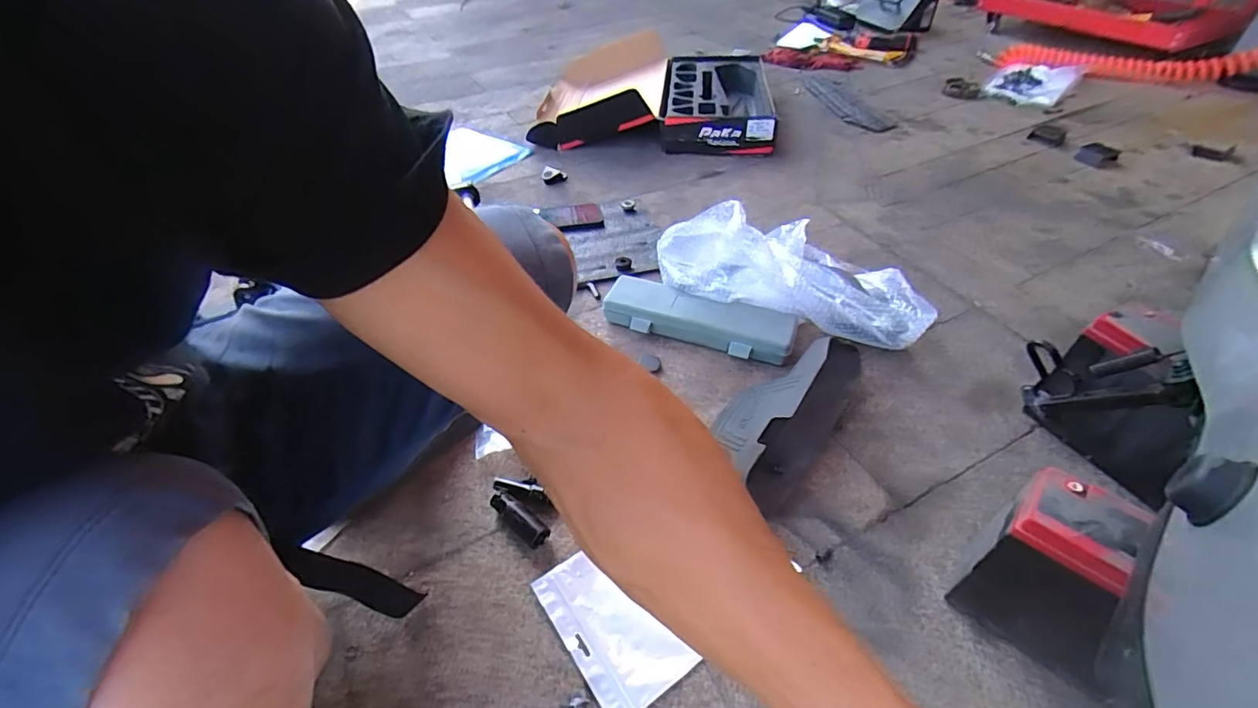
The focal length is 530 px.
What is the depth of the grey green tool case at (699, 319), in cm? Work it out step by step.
Endpoints: (604, 297), (793, 342)
Actual size ≈ 30.6 cm
Apparent size = √((793 − 604)² + (342 − 297)²) = 194 px
Depth = focal length × actual size ÷ apparent size = 530 × 30.6 ÷ 194 = 83.6 cm
